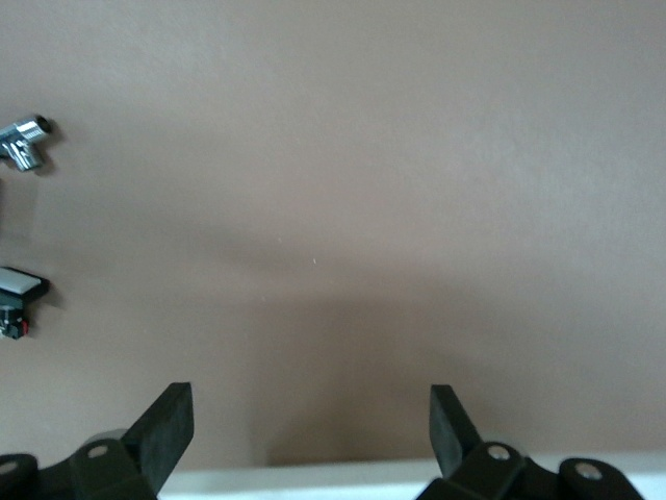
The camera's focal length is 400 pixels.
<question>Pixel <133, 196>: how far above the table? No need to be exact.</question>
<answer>roughly 0 cm</answer>
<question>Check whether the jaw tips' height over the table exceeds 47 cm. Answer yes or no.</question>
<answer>no</answer>
